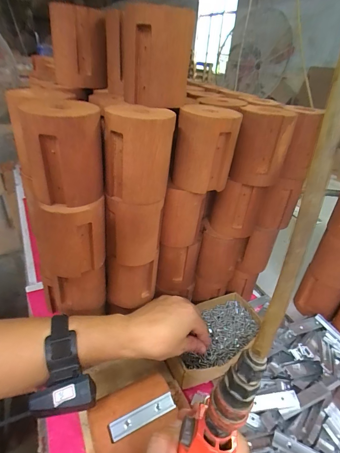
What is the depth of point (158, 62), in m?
0.28
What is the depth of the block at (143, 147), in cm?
31.6
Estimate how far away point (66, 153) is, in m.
0.26
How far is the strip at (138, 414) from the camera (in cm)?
32.2
